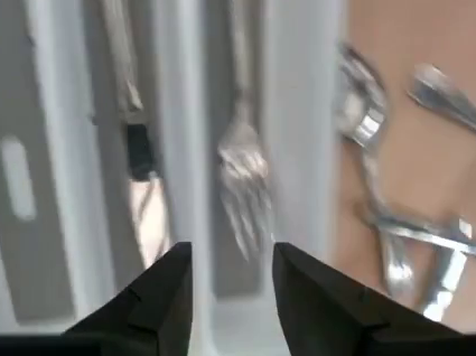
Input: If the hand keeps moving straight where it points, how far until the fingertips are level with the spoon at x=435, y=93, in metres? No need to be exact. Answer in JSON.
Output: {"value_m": 0.13}
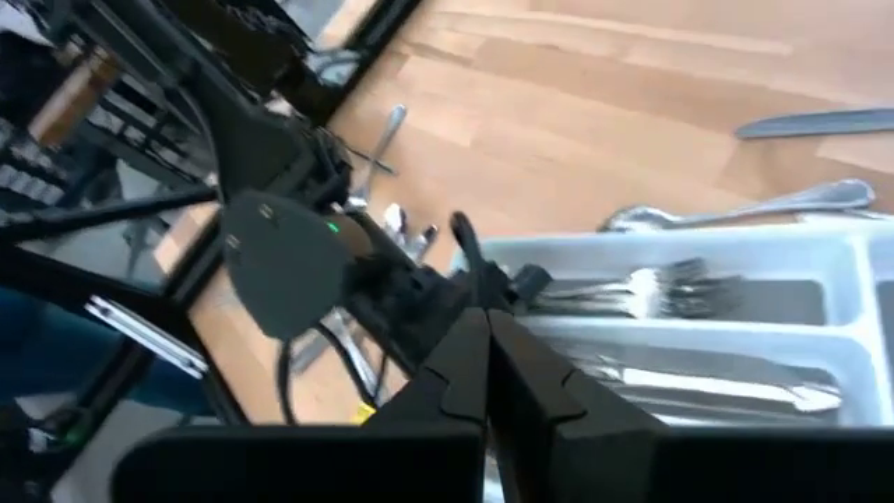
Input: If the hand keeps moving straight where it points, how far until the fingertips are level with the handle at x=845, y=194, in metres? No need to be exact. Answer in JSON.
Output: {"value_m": 0.20}
